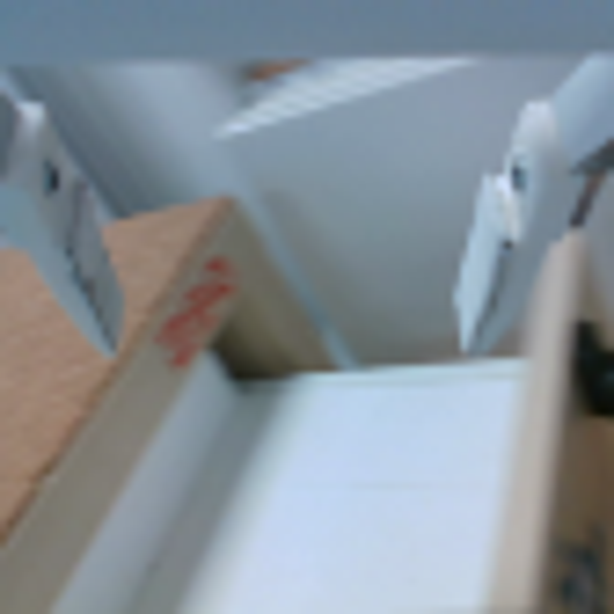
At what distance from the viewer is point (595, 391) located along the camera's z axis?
339 mm
